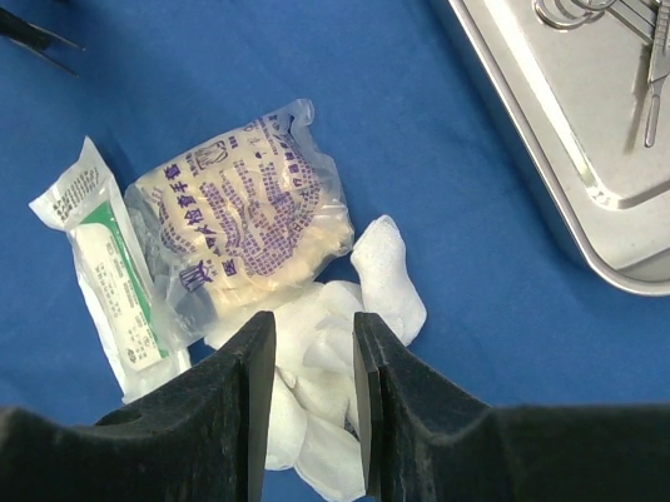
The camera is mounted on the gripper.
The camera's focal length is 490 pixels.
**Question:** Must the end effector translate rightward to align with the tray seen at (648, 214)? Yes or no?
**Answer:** Yes.

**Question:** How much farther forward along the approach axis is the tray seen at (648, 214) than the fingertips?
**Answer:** The tray seen at (648, 214) is 0.080 metres ahead.

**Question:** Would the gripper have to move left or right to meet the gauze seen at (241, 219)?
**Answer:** Looks like left.

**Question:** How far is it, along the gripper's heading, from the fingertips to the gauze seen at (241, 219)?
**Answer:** 0.066 metres or so.

